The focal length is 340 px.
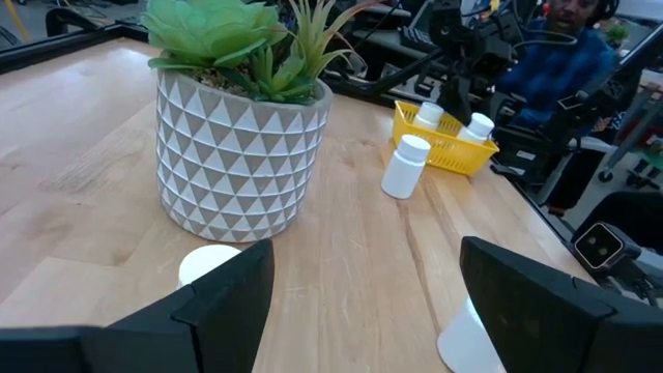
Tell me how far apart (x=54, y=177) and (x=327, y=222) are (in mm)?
239

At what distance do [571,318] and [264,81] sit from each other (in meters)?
0.22

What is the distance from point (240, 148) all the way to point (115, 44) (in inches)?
21.08

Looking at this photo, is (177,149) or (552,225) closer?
(177,149)

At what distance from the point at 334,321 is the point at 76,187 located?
239 mm

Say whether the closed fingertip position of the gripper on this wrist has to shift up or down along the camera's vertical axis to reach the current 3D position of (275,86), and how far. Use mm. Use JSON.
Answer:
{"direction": "up", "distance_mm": 91}

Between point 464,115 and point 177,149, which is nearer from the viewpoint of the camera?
point 177,149

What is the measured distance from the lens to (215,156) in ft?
0.75

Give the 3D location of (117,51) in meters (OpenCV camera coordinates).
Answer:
(-0.365, -0.234, 0.559)

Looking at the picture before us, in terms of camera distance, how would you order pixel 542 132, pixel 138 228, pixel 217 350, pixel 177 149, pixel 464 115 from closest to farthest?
1. pixel 217 350
2. pixel 177 149
3. pixel 138 228
4. pixel 464 115
5. pixel 542 132

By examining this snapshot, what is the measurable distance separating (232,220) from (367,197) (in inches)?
6.93

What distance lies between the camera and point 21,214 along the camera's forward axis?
0.24 meters

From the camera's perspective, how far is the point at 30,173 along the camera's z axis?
0.28m

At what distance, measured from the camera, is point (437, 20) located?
56.2cm

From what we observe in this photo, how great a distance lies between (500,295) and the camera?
84 millimetres

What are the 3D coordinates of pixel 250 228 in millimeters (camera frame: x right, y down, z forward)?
(-68, 31, 270)

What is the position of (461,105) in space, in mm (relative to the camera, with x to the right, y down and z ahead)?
(194, -129, 509)

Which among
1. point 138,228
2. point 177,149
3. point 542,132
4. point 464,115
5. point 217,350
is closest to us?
point 217,350

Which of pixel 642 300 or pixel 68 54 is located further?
pixel 68 54

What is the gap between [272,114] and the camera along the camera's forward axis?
0.22 metres

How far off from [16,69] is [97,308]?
1.311 feet

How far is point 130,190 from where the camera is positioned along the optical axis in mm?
294

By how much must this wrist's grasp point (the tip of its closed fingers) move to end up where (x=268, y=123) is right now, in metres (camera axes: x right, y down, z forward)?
(-0.053, -0.063, 0.111)

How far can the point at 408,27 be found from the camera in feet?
4.08

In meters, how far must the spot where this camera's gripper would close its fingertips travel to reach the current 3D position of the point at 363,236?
0.22

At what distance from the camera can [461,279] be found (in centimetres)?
31.3

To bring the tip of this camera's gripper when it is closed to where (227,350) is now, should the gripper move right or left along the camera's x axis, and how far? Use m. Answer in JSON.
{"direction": "left", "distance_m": 0.033}
